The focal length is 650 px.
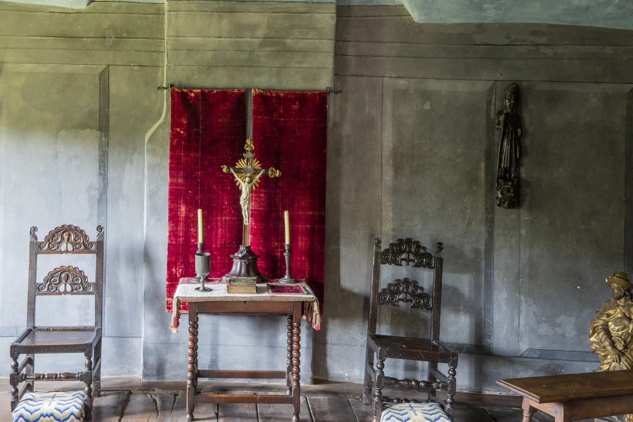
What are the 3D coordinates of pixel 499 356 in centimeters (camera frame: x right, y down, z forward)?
(140, 112, 534)

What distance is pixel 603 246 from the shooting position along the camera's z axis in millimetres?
5397

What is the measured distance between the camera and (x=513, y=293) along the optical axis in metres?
5.35

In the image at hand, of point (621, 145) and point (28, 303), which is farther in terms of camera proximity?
point (621, 145)

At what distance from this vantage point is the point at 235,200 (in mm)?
4998

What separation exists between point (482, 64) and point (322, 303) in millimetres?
2285

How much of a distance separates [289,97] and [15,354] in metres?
2.69

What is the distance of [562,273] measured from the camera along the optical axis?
17.6ft

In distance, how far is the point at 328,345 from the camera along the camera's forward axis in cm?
523

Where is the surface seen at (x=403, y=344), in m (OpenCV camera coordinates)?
(0.59, 0.94, 4.74)

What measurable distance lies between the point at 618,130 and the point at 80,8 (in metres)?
4.37

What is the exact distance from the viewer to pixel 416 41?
17.1 feet

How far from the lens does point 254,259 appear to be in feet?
15.6

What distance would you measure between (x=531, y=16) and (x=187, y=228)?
124 inches

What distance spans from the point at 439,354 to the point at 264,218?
159 cm

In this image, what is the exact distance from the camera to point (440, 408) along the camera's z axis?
15.0ft

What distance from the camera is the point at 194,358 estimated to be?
4.40 meters

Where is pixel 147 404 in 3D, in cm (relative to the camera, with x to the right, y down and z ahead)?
(-120, 137, 457)

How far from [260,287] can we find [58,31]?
2.57 metres
